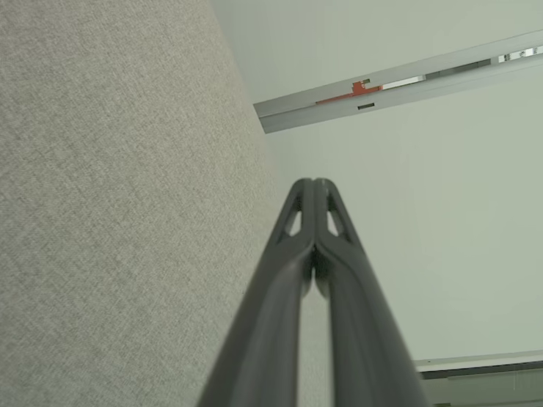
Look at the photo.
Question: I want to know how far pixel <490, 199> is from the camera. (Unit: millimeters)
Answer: 797 mm, roughly.

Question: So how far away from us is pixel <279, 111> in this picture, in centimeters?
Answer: Depth: 76.8 cm.

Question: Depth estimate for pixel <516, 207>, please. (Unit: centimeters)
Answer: About 79.5 cm from the camera.

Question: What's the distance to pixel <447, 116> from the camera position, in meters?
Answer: The depth is 0.701 m.

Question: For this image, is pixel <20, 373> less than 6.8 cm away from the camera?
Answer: no

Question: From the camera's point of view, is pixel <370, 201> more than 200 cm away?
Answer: no

